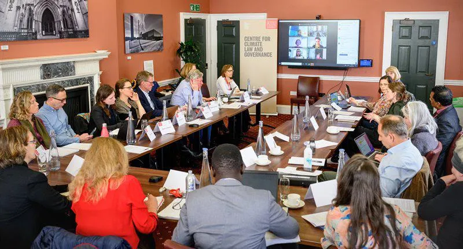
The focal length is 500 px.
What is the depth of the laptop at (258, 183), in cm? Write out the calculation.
Edges: (241, 181), (279, 180)
Physical size ≈ 23.2 cm
Size in pixels = sqrt((279 - 241)^2 + (181 - 180)^2) = 38 px
Distance = focal length * physical size / size in pixels = 500 * 23.2 / 38 = 305.3 cm
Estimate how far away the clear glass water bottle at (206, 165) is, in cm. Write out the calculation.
Edges: (205, 147), (205, 186)
Physical size ≈ 24.8 cm
Size in pixels = 186 - 147 = 39 px
Distance = focal length * physical size / size in pixels = 500 * 24.8 / 39 = 317.9 cm
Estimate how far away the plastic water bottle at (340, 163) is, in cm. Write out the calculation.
Edges: (341, 148), (337, 178)
Physical size ≈ 20.3 cm
Size in pixels = sqrt((341 - 337)^2 + (178 - 148)^2) = 30 px
Distance = focal length * physical size / size in pixels = 500 * 20.3 / 30 = 338.3 cm
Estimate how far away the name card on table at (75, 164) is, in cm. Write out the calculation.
Edges: (80, 156), (70, 174)
Physical size ≈ 15.8 cm
Size in pixels = sqrt((80 - 70)^2 + (174 - 156)^2) = 21 px
Distance = focal length * physical size / size in pixels = 500 * 15.8 / 21 = 376.2 cm
